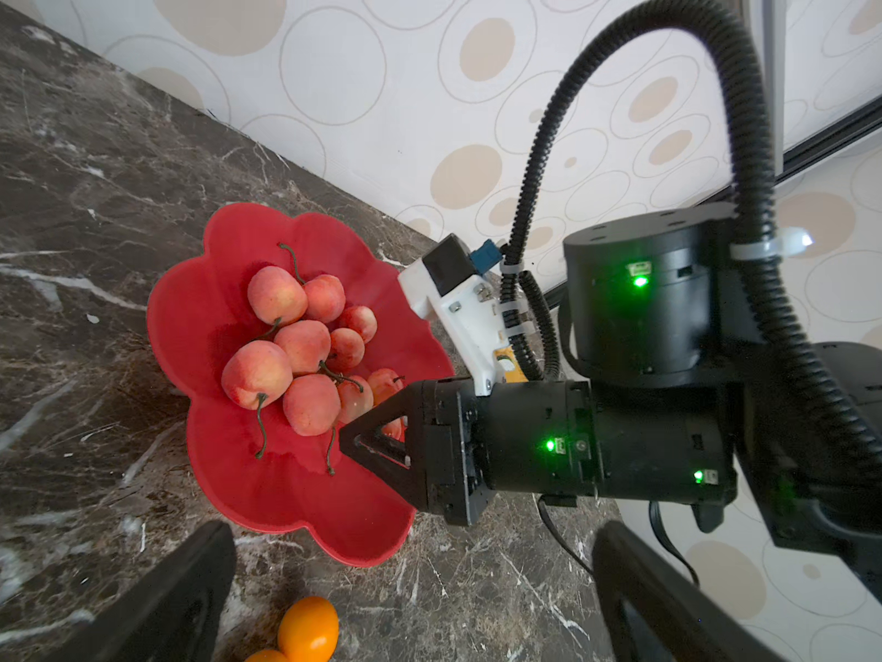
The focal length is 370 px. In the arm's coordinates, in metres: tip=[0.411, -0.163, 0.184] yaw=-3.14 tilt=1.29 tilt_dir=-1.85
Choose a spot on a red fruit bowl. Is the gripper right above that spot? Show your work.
Red fruit bowl: pixel (279, 492)
Spot straight below the gripper: (179, 605)
Offset right in the picture ≈ 0.028 m
Offset up in the picture ≈ 0.053 m
Picture right, in the arm's axes = (cos(yaw), sin(yaw)) = (cos(-3.14), sin(-3.14)) = (-1.000, -0.002)
Picture up, in the arm's axes = (-sin(yaw), cos(yaw)) = (0.002, -1.000)
Move = offset right × picture right + offset up × picture up = 0.028 × (-1.000, -0.002) + 0.053 × (0.002, -1.000) = (-0.028, -0.053) m
Target = tip + move = (0.411, -0.163) + (-0.028, -0.053) = (0.383, -0.216) m
Length of the move = √((-0.028)² + (-0.053)²) = 0.060 m
Lined up (within 0.02 m)? 0.060 ≥ 0.02, so no
